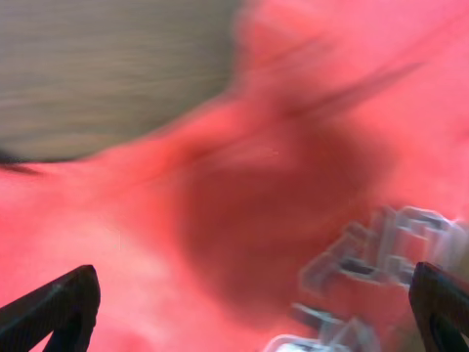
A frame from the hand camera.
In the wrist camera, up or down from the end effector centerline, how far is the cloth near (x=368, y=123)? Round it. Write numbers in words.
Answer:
up: one centimetre
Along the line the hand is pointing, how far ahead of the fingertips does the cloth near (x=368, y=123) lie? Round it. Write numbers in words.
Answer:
fifteen centimetres
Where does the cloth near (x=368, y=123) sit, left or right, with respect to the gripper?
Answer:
right
